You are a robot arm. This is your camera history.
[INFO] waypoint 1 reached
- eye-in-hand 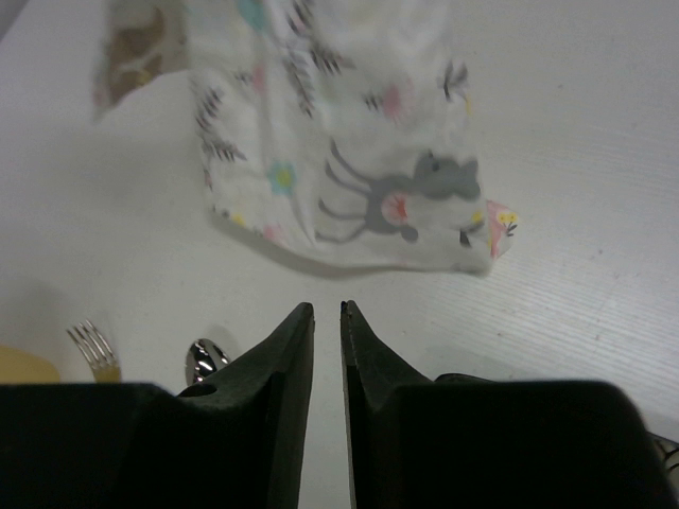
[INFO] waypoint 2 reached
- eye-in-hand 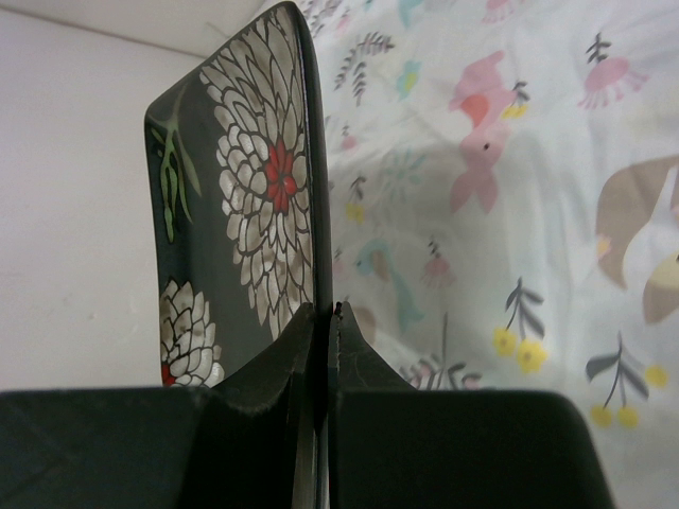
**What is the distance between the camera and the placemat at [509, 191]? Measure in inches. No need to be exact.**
8

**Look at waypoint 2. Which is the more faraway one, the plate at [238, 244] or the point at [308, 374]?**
plate at [238, 244]

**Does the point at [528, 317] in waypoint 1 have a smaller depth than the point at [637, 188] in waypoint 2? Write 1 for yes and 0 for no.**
0

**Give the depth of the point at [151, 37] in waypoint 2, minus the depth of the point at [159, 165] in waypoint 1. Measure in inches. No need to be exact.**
11

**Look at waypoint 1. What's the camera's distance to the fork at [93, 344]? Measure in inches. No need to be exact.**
14

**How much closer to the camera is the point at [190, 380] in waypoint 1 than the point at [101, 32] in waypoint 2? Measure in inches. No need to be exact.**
14

